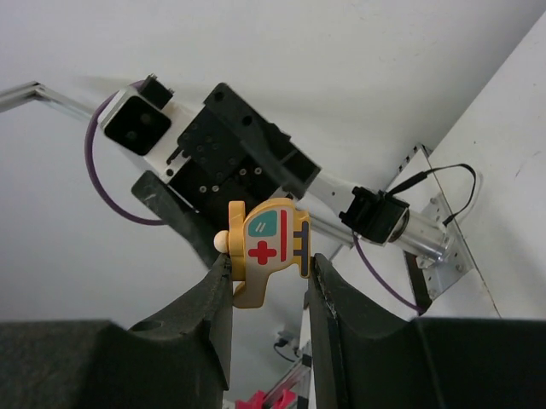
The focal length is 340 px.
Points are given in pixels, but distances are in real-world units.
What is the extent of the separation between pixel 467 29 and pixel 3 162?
133.0 cm

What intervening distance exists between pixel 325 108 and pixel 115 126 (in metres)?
0.65

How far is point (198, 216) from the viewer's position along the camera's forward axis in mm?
243

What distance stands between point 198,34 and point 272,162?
0.71m

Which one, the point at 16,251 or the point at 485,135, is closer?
the point at 485,135

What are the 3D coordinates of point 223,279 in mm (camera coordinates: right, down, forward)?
(-17, 24, 109)

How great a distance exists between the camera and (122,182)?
1.01m

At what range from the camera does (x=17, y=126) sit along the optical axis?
38.43 inches

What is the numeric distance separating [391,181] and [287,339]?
0.78m

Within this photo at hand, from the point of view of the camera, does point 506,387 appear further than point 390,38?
No

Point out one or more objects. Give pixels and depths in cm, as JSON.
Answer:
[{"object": "painted wood block", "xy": [267, 247], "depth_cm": 13.4}]

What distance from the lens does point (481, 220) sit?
1.602ft

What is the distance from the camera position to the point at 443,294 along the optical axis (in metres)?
0.49

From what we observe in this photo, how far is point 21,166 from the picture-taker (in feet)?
3.46

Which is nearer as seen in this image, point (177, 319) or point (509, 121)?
point (177, 319)

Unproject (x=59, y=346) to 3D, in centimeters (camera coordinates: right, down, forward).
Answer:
(-2.1, 1.4, 3.2)

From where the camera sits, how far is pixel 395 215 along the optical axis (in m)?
0.50

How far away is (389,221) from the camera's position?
500mm
